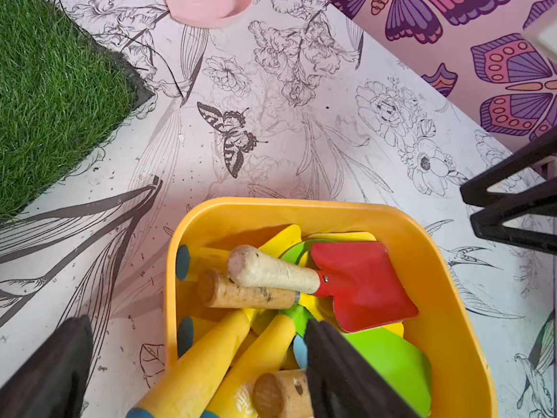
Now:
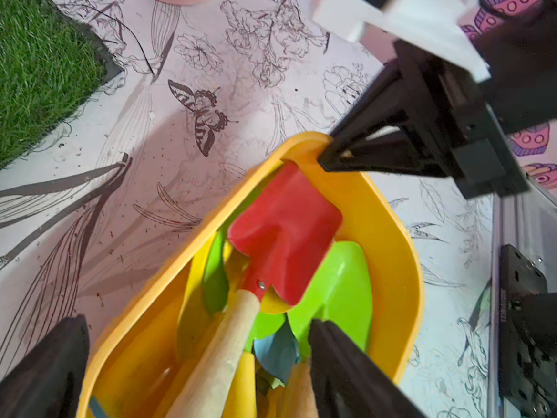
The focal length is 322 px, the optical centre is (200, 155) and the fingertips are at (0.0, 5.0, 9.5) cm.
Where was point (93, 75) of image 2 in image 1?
[125, 101]
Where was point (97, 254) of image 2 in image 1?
[128, 276]
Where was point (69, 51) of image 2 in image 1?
[103, 79]
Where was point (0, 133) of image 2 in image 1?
[40, 159]
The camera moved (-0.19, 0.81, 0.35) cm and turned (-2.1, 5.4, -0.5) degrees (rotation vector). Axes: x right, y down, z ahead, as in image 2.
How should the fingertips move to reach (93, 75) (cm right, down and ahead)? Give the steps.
Match in image 1: (125, 101)
Lens distortion: small, but non-square pixels can throw off triangulation
Estimated depth ≈ 28.4 cm
Right of the camera ≈ -9.4 cm
Down from the camera ≈ -6.6 cm
From the fingertips = (right, down, depth) - fingertips = (-9.4, -6.6, 28.4) - (0.0, 5.0, 9.5) = (-9.4, -11.6, 18.9) cm
Between the fingers? no
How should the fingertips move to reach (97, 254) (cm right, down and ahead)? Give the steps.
Match in image 1: (128, 276)
Lens distortion: small, but non-square pixels can throw off triangulation
Estimated depth ≈ 24.5 cm
Right of the camera ≈ -7.9 cm
Down from the camera ≈ 7.1 cm
From the fingertips = (right, down, depth) - fingertips = (-7.9, 7.1, 24.5) - (0.0, 5.0, 9.5) = (-7.9, 2.1, 15.0) cm
Between the fingers? no
